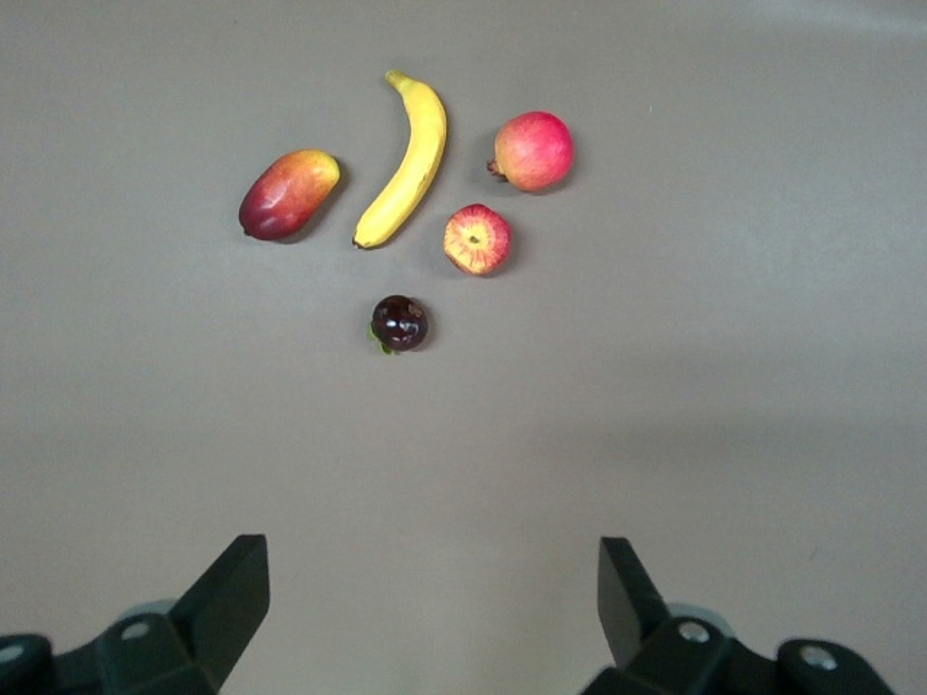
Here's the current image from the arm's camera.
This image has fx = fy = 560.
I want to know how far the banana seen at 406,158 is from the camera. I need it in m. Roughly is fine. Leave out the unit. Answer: 0.58
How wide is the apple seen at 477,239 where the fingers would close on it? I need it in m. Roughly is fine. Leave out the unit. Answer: 0.07
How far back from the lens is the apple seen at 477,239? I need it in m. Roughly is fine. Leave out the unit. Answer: 0.56
